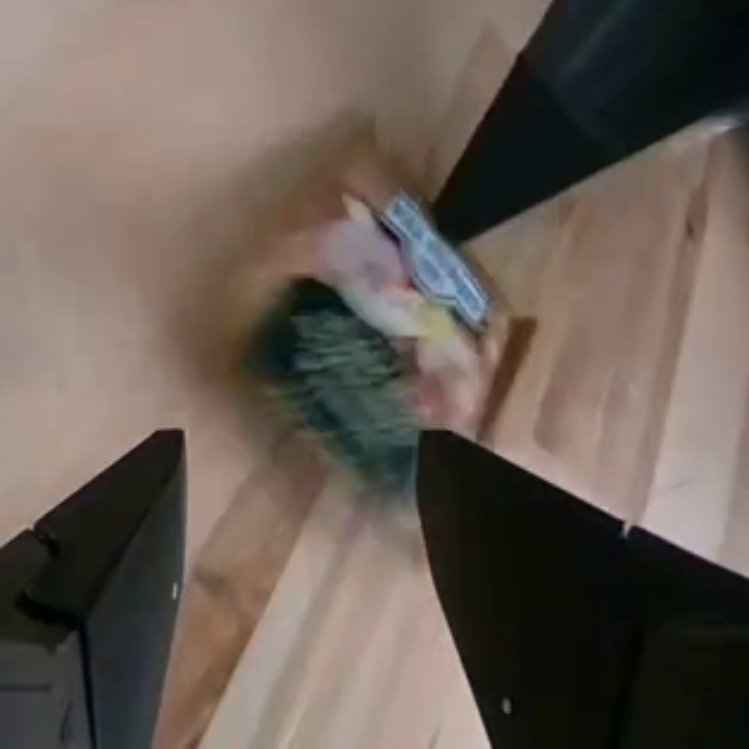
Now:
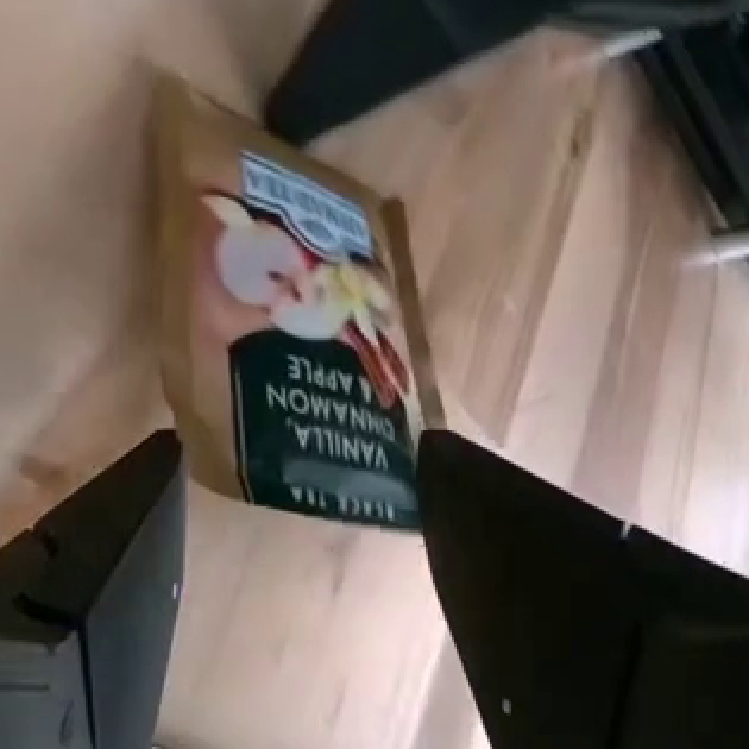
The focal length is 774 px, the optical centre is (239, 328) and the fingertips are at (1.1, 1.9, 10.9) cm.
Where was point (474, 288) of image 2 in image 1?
[596, 377]
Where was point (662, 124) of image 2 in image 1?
out of view
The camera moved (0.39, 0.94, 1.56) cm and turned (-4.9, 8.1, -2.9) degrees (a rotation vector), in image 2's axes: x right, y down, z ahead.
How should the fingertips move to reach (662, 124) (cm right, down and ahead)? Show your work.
In image 1: out of view, so can't triangulate
Depth ~ 29.2 cm
Right of the camera ~ 16.1 cm
Down from the camera ~ -7.8 cm
Offset = (right, down, depth) - fingertips = (16.1, -7.8, 29.2) - (1.1, 1.9, 10.9) = (15.0, -9.7, 18.3) cm
Between the fingers? no
